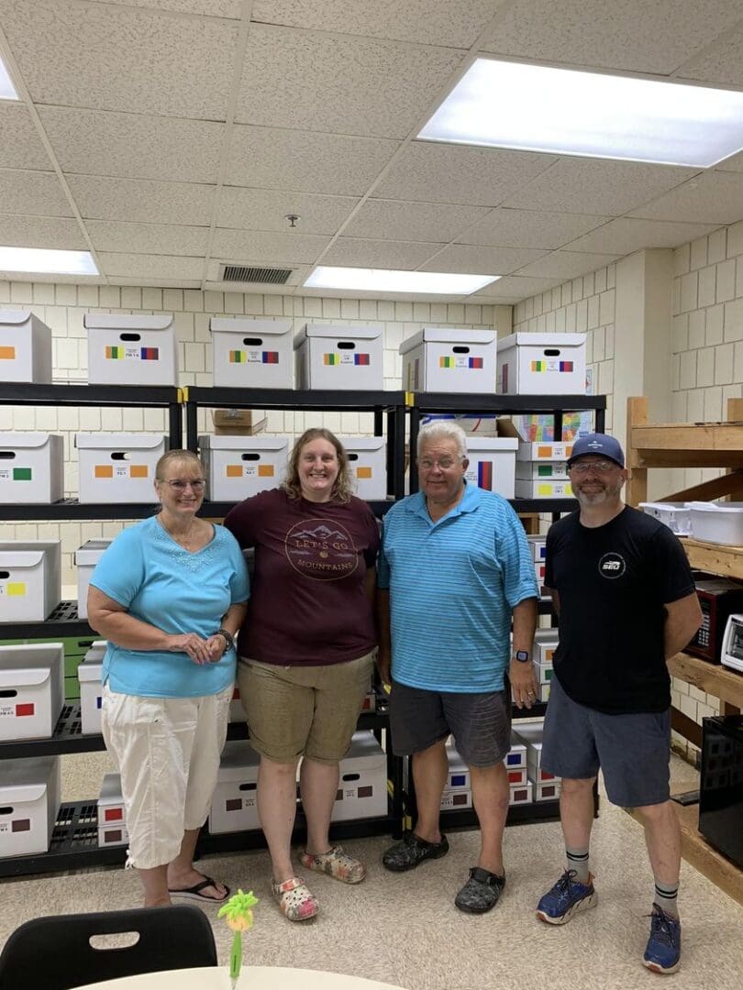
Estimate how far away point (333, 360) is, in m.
3.033
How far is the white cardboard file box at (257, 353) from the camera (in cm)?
293.0
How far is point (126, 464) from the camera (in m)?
2.797
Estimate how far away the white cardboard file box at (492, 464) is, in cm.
313.5
